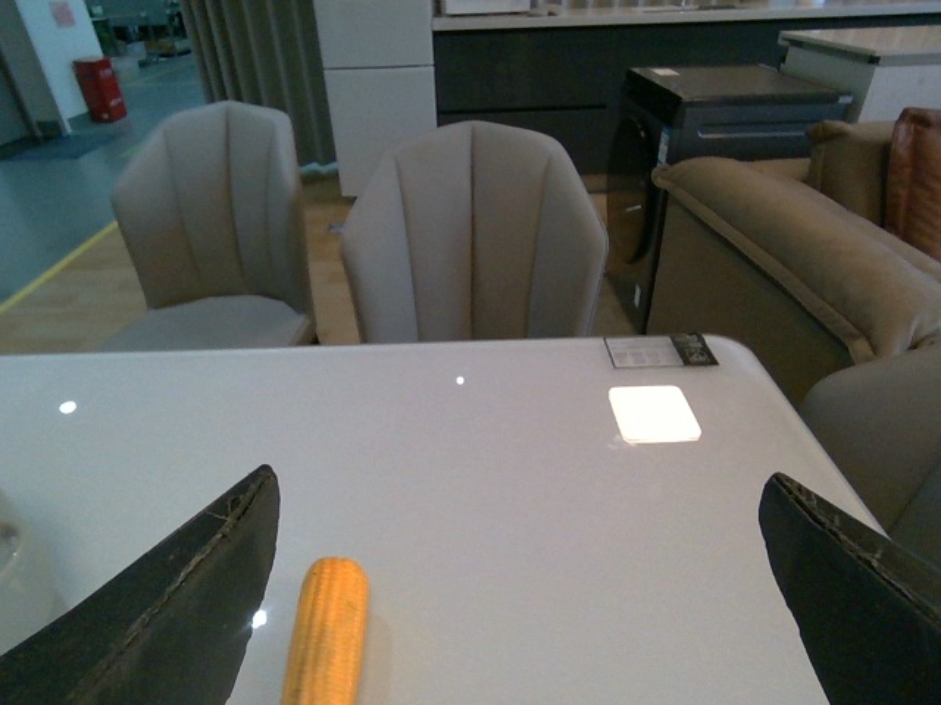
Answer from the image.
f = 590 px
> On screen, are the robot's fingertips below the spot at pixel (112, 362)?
Yes.
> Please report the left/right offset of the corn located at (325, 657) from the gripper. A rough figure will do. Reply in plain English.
Centering the tool tip on the corn located at (325, 657) calls for a sideways translation of 10 cm left.
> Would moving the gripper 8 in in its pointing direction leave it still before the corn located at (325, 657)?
no
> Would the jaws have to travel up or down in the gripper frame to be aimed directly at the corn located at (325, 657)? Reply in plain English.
In the gripper's frame, the vertical direction toward the corn located at (325, 657) is down.
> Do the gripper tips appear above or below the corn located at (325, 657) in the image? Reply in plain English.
The gripper tips appear above the corn located at (325, 657) in the image.
